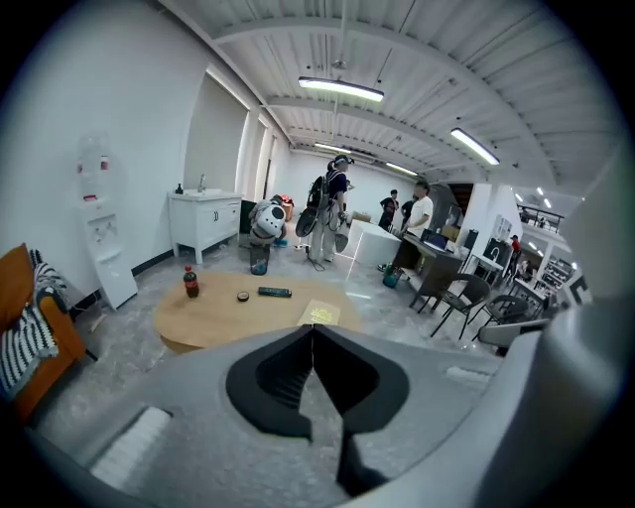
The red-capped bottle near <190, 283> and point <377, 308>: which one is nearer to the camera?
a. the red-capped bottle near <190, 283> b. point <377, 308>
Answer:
a.
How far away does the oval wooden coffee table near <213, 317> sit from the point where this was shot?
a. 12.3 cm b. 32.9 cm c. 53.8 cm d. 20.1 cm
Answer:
c.
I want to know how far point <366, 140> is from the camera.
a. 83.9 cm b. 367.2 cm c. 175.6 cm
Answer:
b.
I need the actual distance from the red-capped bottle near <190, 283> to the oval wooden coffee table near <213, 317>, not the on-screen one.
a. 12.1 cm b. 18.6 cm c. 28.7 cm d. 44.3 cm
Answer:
b.
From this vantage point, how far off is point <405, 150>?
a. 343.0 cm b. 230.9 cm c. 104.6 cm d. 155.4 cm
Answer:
a.
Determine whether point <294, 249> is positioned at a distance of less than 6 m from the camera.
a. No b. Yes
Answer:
b.
